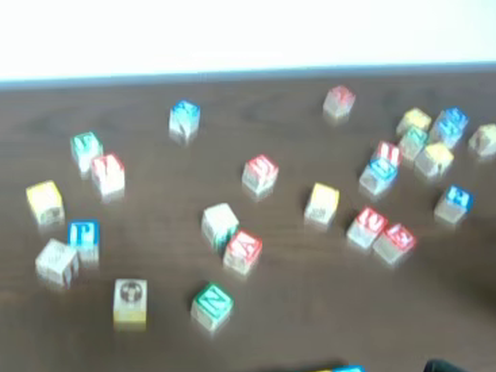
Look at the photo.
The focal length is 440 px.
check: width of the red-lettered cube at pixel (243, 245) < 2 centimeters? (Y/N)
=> N
